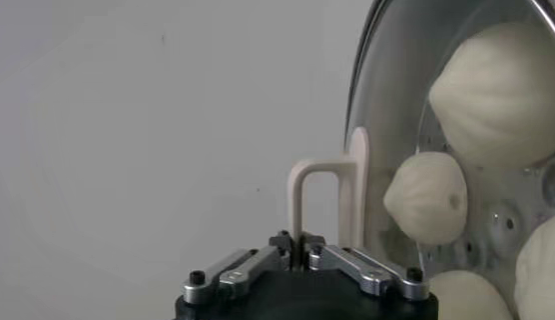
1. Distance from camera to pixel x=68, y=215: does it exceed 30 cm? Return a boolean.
true
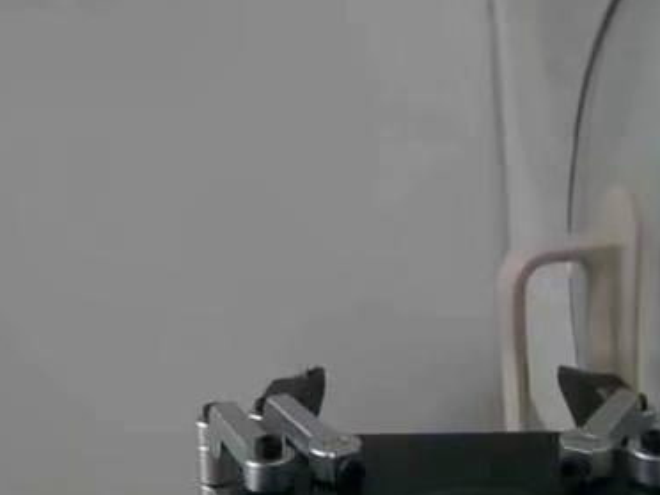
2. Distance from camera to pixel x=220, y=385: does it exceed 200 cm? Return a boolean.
false
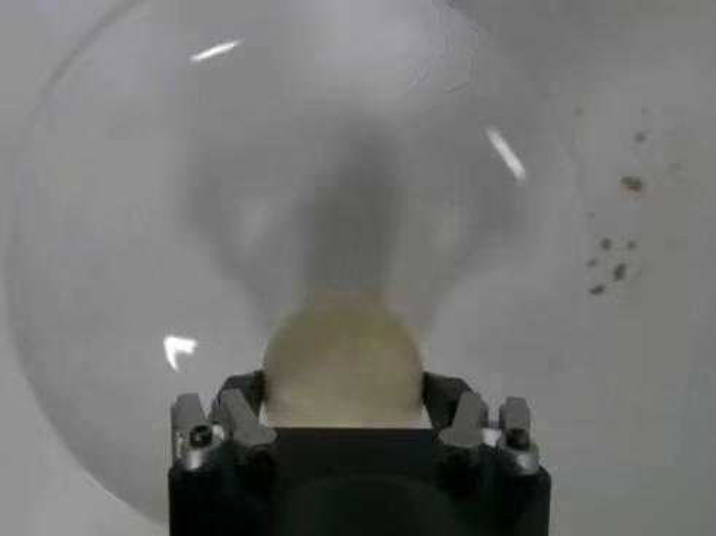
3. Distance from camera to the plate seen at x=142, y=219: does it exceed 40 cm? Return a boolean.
false
